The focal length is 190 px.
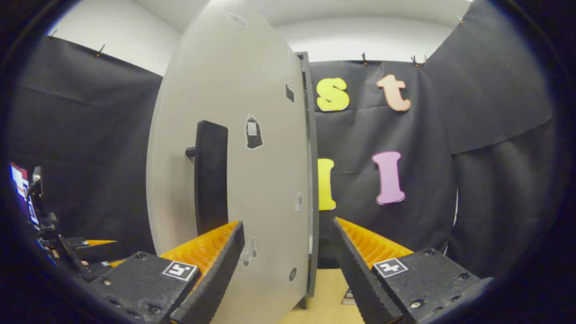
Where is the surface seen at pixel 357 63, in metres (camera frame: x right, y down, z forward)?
(0.455, -0.709, 0.958)

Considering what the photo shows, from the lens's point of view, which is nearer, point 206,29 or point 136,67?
point 206,29

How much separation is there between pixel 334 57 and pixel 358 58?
169 mm

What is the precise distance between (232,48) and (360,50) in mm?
1176

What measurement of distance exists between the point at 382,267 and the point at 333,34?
5.164 ft

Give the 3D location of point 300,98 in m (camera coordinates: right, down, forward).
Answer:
(0.031, -0.172, 0.413)

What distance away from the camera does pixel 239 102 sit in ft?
0.712

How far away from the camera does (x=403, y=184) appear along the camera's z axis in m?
0.771

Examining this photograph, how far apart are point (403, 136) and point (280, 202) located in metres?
0.827

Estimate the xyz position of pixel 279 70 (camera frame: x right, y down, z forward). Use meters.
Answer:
(-0.017, -0.212, 0.330)

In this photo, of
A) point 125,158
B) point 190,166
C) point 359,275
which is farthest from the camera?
point 125,158

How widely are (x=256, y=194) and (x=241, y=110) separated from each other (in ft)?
0.415

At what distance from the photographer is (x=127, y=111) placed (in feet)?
2.365

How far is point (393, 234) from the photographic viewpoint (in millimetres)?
753

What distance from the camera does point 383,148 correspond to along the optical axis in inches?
32.81

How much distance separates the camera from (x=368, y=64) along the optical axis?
0.939 metres

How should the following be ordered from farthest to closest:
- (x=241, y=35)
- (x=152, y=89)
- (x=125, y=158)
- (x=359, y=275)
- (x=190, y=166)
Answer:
(x=152, y=89) → (x=125, y=158) → (x=241, y=35) → (x=190, y=166) → (x=359, y=275)

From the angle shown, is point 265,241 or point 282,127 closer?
point 265,241

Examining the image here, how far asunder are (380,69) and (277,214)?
1.141m

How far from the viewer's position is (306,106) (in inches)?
17.31

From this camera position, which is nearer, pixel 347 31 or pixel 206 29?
pixel 206 29

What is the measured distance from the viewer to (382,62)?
2.963ft

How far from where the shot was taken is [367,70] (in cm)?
93.5
